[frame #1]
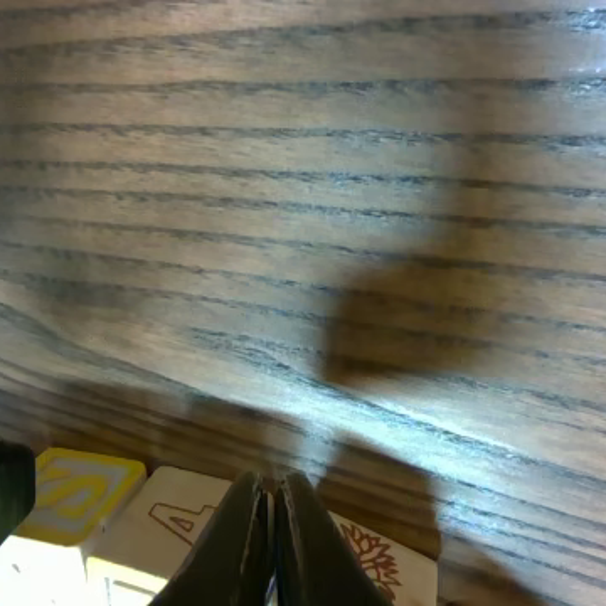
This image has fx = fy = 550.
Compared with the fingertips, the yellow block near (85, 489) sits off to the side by 0.041m to the left.
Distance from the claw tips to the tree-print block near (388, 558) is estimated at 0.037m.
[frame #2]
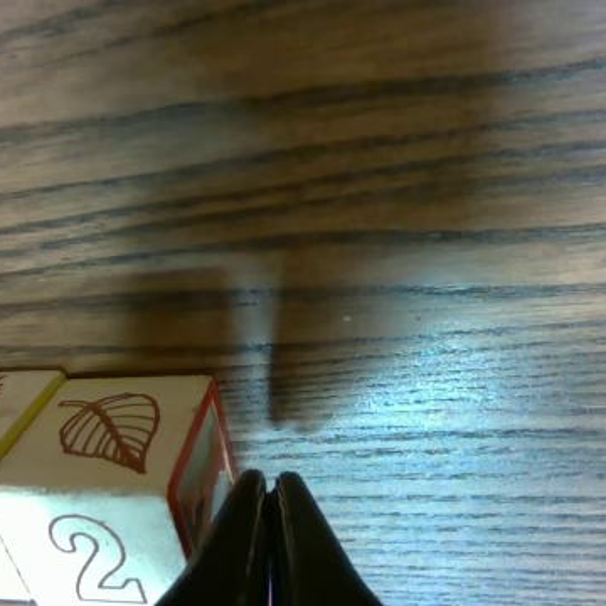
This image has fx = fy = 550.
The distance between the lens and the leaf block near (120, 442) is 0.088m.
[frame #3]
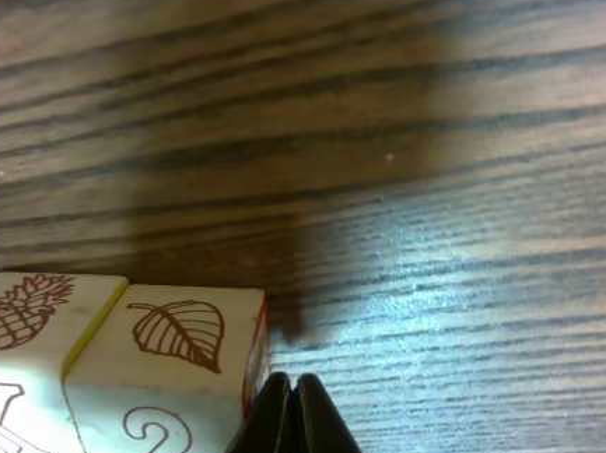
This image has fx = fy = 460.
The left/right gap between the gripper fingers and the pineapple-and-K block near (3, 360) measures 0.050m to the left.
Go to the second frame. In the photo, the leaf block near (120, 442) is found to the left of the gripper.
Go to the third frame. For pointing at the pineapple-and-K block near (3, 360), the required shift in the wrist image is up.
